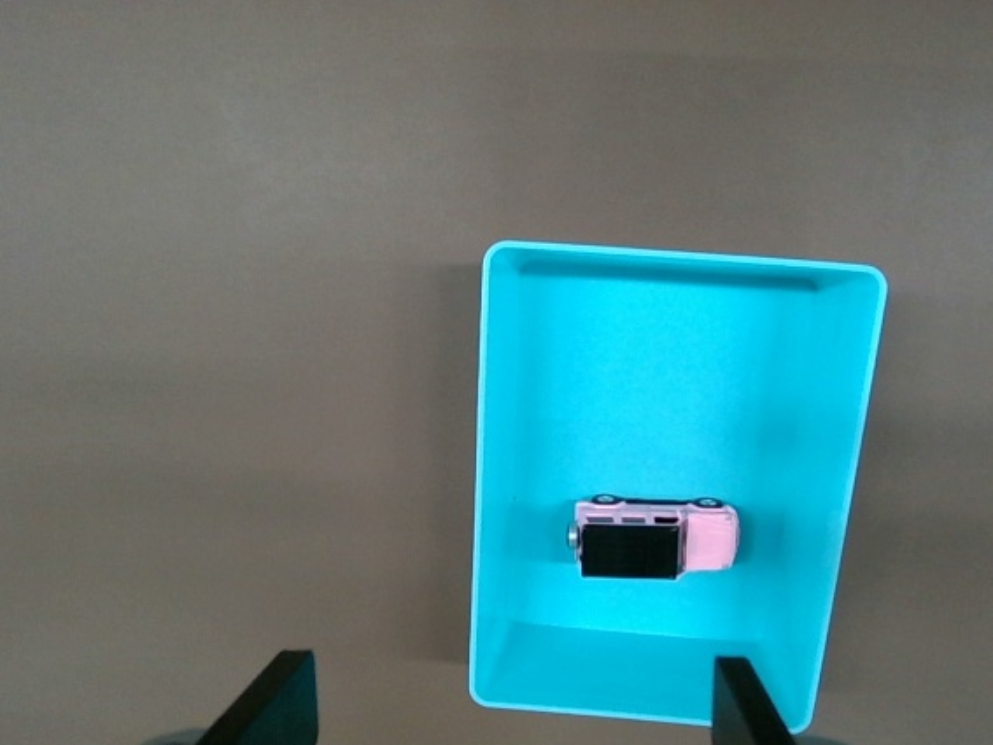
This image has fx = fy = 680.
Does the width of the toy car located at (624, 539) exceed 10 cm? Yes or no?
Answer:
No
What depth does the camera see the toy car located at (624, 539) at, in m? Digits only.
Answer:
0.495
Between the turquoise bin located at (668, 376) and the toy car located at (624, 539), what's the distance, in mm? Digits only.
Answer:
127
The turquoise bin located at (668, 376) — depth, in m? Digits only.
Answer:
0.516
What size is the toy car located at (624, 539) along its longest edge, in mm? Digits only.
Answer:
128
